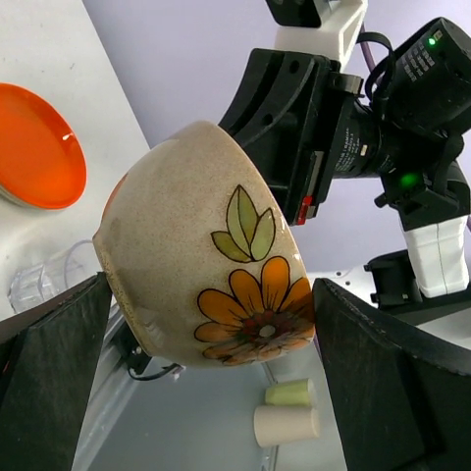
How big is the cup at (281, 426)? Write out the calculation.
Real size ≈ 13.9 cm
Edges: (254, 426), (319, 426)
Size in the image = 319 - 254 = 65 px
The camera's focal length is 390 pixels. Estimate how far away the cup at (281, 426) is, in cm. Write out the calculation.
Depth = focal length * real size / size in the image = 390 * 13.9 / 65 = 83.4 cm
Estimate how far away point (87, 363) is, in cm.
12.5
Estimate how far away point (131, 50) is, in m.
0.72
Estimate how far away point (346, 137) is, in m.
0.25
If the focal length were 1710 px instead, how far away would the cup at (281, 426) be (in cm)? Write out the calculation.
Depth = focal length * real size / size in the image = 1710 * 13.9 / 65 = 365.7 cm
